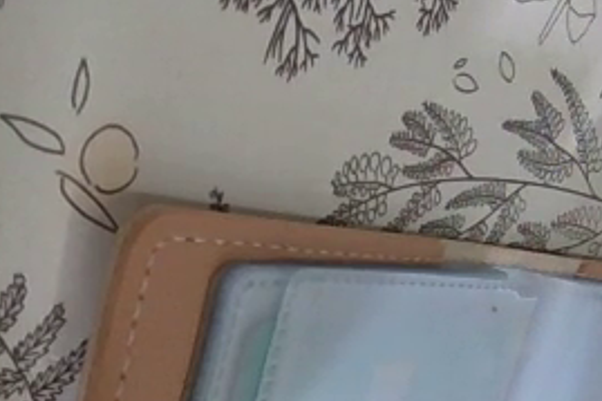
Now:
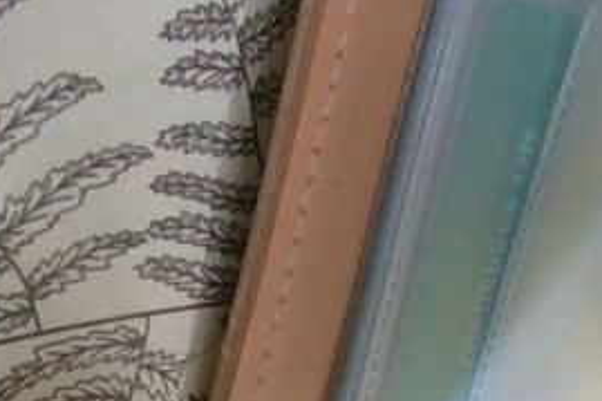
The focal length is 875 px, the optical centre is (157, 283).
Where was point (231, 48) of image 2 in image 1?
[24, 398]
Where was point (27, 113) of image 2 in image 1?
out of view
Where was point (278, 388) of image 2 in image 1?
out of view
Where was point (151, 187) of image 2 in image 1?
out of view
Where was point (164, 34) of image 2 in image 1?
out of view
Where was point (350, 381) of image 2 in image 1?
out of view
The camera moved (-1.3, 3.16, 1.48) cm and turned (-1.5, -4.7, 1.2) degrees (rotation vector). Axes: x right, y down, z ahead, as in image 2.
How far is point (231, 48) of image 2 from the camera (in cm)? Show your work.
Same point in image 1: (24, 398)
Lens distortion: small
Corrected for the turn = (24, 398) rotated by (1.5, 4.7, -1.2) degrees = (99, 376)
Shift in y = 376 - 48 = 328 px
Pixels from centre = 376 - 283 = 93 px
Depth = (focal length · move down - pixels from centre · move ahead) / shift = (875 · 3.16 - 93 · 1.48) / 328 = (2765 - 137.64) / 328 = 2627.36 / 328 = 8.0 cm
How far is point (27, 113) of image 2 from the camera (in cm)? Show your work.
Same point in image 1: out of view, so can't triangulate
Depth by eye ≈ 7.1 cm
